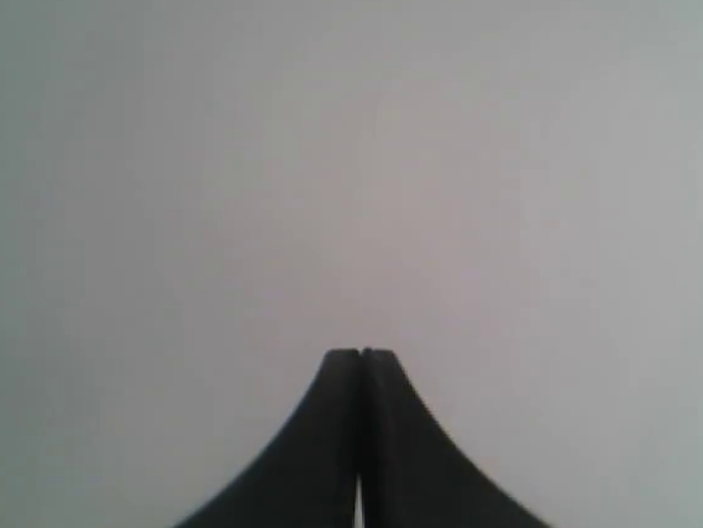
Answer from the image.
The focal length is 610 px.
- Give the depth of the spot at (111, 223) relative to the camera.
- Roughly 376 millimeters.
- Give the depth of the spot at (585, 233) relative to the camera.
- Roughly 367 millimeters.
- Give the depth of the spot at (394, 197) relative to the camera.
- Roughly 367 millimeters.
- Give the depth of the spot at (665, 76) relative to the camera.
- Roughly 371 millimeters.
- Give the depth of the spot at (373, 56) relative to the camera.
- Roughly 373 millimeters.
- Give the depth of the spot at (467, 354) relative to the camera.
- Roughly 367 millimeters.
